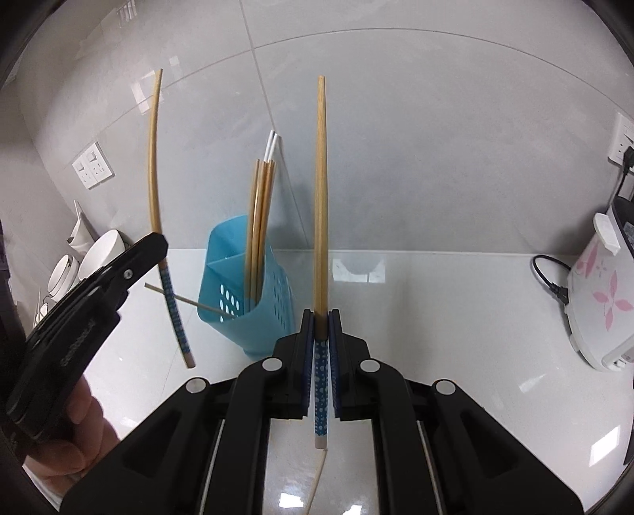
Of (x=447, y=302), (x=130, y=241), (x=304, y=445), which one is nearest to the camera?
(x=304, y=445)

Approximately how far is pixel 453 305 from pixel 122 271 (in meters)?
0.371

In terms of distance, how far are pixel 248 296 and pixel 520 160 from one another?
15.13 inches

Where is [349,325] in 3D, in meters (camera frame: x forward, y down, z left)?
(0.327, 0.091, -0.037)

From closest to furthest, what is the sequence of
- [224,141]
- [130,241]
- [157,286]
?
[224,141] → [157,286] → [130,241]

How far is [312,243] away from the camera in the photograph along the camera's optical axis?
410 millimetres

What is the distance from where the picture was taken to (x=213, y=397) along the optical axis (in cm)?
6.6

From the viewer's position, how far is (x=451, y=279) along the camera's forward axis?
0.342 m

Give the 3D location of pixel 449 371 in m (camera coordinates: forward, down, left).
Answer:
(0.258, 0.144, -0.161)

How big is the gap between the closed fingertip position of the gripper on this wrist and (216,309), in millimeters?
176

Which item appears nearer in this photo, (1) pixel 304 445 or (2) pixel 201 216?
(1) pixel 304 445

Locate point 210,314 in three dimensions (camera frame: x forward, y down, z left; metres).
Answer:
(0.240, 0.060, 0.121)

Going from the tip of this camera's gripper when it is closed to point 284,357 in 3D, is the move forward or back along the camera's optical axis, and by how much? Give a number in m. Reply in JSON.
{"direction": "back", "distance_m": 0.044}

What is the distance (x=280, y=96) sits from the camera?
22.6cm

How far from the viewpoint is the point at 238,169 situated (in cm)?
31.4

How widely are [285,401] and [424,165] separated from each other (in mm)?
288

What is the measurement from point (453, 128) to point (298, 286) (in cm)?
31.2

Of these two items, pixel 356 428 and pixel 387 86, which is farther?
pixel 356 428

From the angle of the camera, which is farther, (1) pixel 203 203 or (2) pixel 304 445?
(1) pixel 203 203

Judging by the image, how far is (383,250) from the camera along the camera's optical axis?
39.5 cm

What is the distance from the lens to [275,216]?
1.226 ft

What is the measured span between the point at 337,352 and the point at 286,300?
0.881 ft

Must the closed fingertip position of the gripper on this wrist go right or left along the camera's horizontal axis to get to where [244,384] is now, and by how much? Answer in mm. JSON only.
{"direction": "left", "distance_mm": 26}

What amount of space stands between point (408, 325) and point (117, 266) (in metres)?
0.324

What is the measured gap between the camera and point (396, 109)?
0.220 meters

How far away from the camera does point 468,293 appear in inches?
12.64

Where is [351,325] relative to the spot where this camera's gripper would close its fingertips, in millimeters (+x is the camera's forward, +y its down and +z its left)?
(198, 55, -39)
